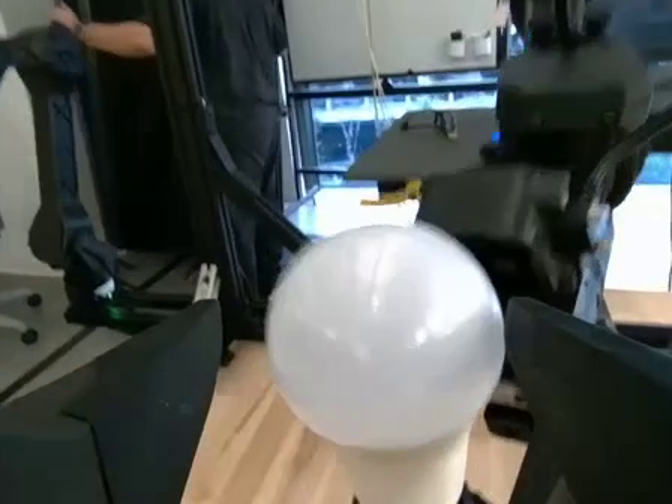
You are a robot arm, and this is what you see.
**Question:** Depth to the bulb, please.
**Answer:** 10.4 cm

**Question:** Which horizontal and vertical shift centers the end effector on the bulb?
**Answer:** right: 0.4 cm; down: 0.3 cm

